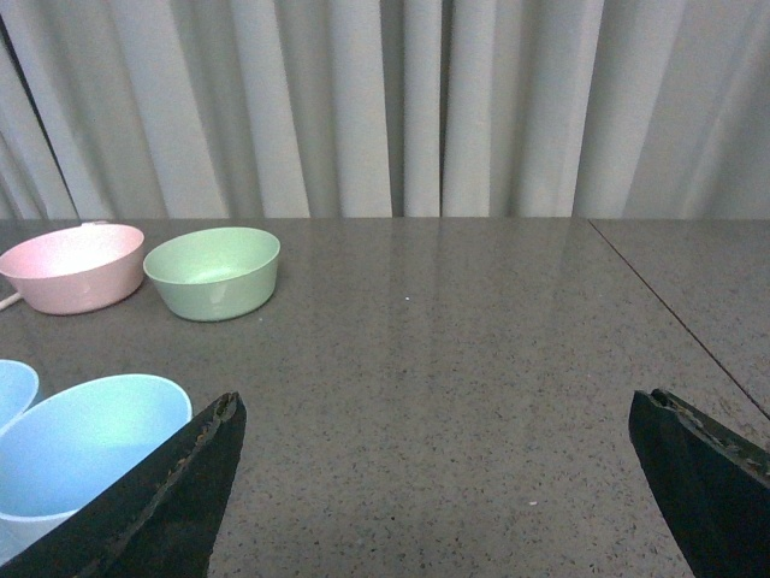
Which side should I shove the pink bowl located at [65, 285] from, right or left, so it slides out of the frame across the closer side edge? Right.
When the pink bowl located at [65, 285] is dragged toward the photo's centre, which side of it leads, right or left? Right.
